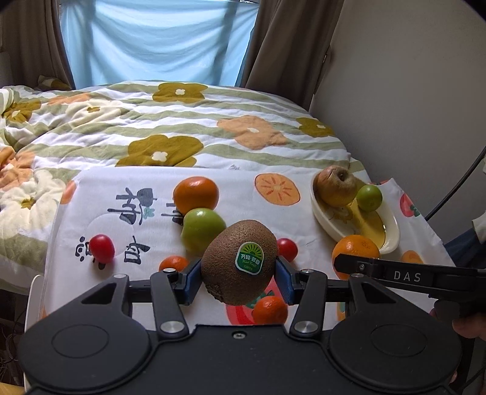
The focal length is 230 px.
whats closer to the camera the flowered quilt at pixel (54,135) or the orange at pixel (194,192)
orange
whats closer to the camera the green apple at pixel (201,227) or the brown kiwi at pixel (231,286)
brown kiwi
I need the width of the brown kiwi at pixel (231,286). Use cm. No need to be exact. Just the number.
6
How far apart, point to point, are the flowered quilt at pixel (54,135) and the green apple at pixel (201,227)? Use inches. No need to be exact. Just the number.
34
